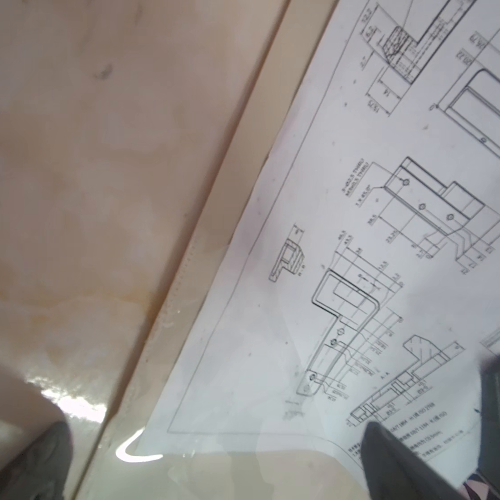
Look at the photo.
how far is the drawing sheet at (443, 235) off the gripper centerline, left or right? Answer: Close to 10.3 cm to the right.
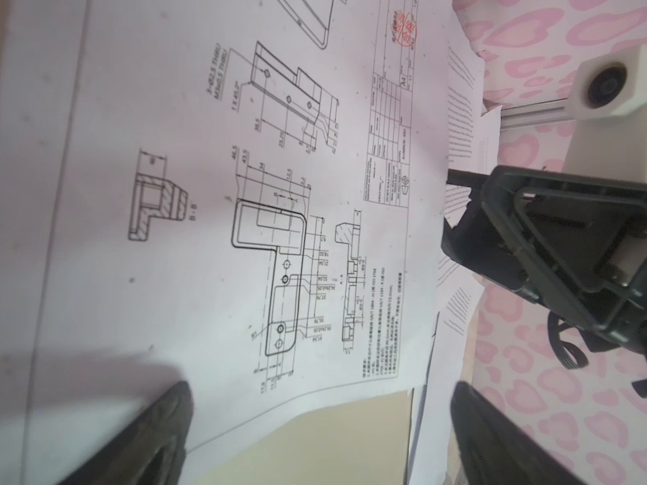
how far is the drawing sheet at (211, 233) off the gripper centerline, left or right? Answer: Close to 3.8 cm to the left.
